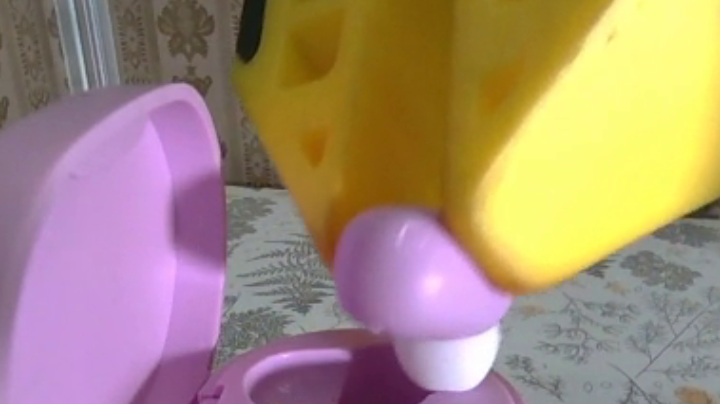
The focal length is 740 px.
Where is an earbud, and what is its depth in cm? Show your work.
Position in the image: (415, 283)
Endpoints: (383, 334), (464, 254)
Size in the image = sqrt((464 - 383)^2 + (334 - 254)^2) = 114 px
Physical size ≈ 1.1 cm
Distance from the camera = focal length * physical size / size in the image = 740 * 1.1 / 114 = 7.1 cm
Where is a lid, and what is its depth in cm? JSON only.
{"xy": [50, 385], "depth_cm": 6.8}
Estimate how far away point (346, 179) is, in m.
0.081
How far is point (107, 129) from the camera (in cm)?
6.2
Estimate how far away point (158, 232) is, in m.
0.090
